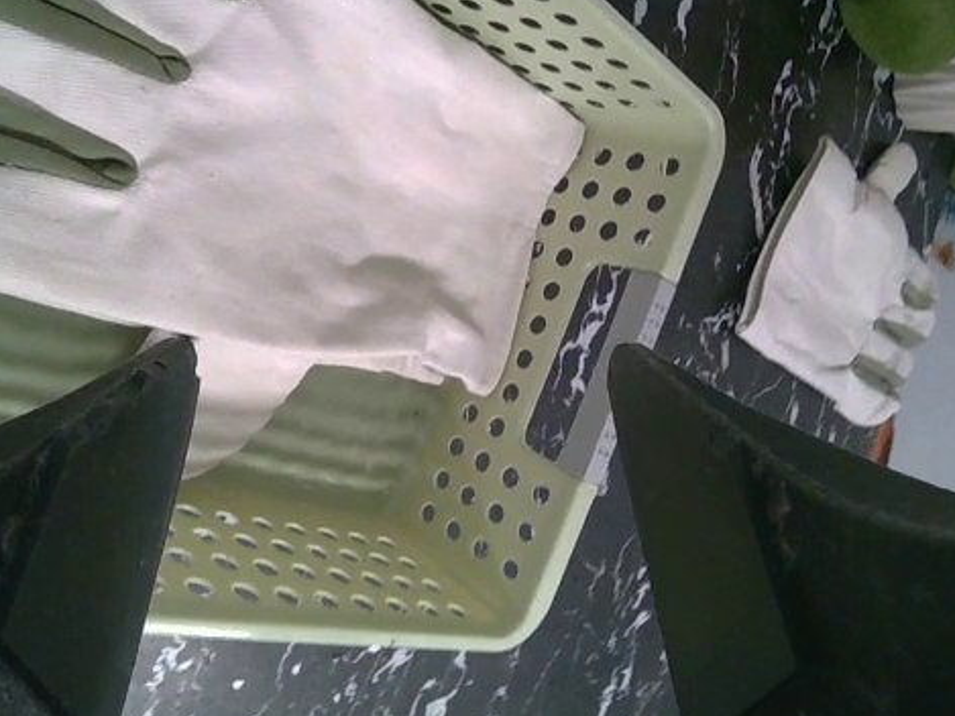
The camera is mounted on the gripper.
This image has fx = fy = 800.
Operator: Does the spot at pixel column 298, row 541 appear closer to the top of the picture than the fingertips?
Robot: No.
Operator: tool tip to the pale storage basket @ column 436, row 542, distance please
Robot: About 193 mm.
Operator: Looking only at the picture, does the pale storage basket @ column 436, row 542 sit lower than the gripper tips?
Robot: Yes.
